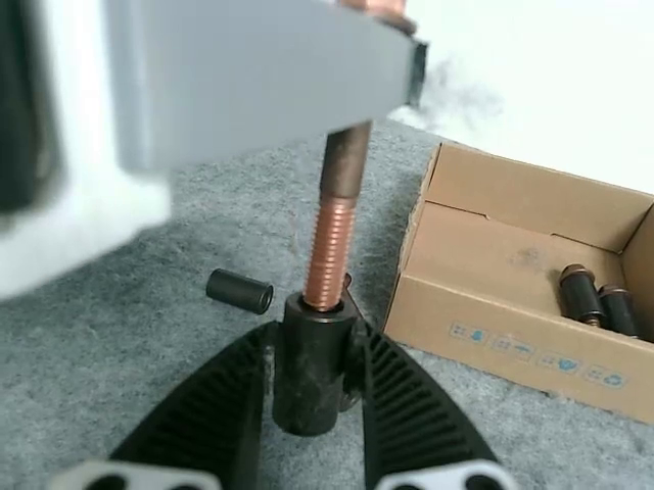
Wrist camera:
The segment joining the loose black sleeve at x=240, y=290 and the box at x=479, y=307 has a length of 0.126 m.
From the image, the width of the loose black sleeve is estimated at 0.017 m.
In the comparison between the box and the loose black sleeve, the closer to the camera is the box.
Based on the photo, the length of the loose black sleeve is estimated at 0.036 m.
